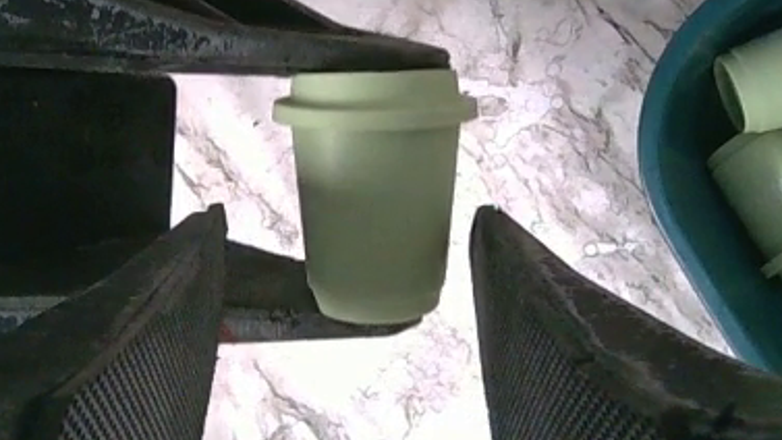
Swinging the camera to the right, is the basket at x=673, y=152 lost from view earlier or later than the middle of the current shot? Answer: later
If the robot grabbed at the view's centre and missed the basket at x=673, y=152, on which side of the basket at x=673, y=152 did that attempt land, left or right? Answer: left
